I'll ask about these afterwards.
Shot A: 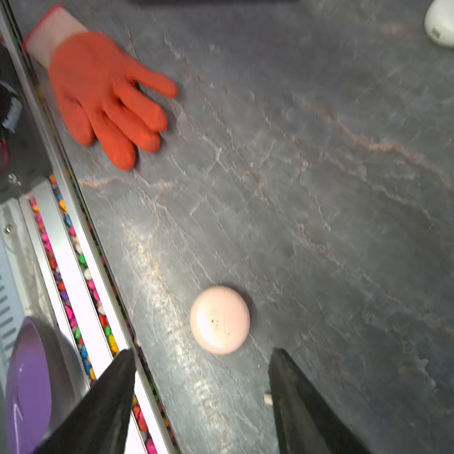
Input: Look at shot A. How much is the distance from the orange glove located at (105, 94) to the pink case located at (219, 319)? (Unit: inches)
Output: 9.1 inches.
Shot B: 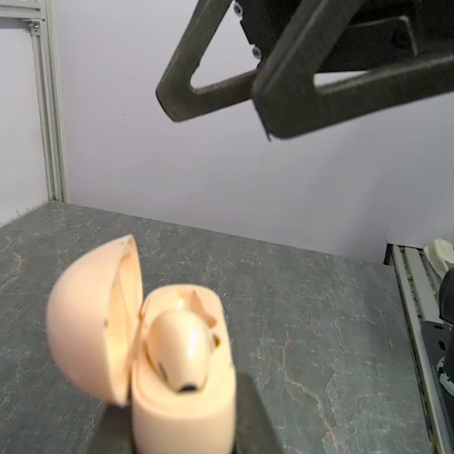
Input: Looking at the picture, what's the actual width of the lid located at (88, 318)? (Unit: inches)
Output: 0.8 inches.
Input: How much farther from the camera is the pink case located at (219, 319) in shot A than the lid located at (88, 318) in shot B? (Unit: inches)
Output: 5.1 inches.
